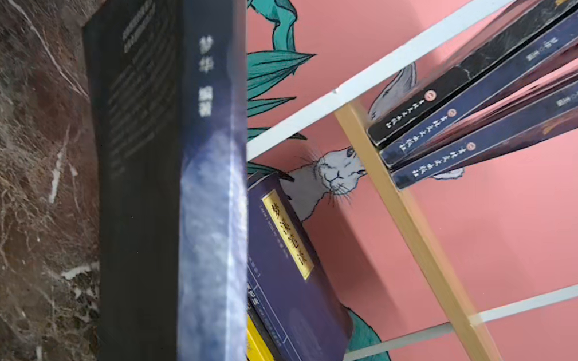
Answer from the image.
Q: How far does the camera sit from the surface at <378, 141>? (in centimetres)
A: 28.3
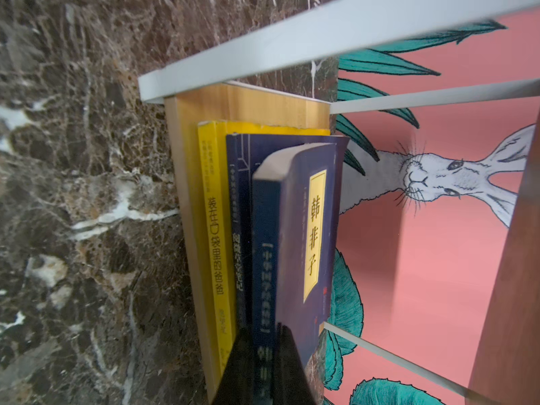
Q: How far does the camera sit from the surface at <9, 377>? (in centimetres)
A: 9.8
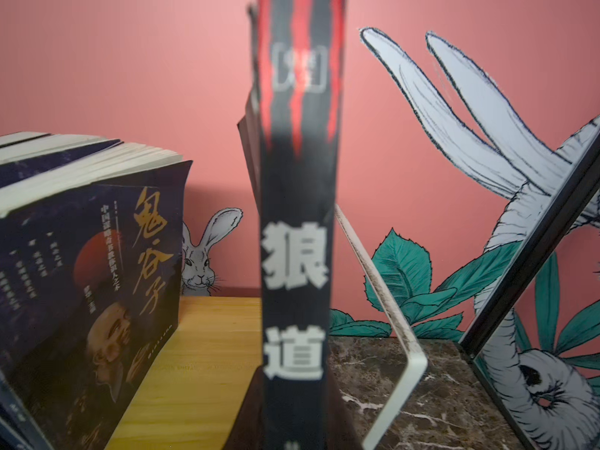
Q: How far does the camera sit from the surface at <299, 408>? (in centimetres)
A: 5.1
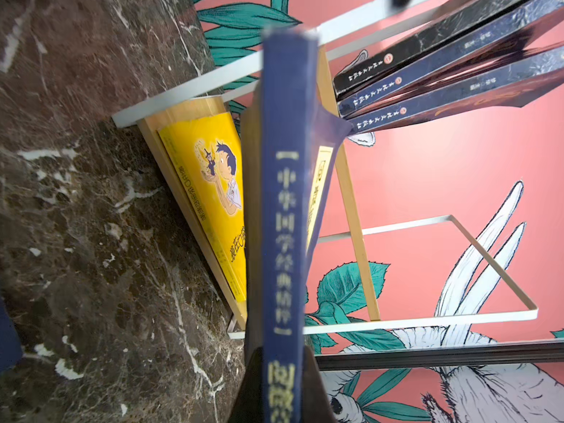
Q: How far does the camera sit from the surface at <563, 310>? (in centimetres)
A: 59.6
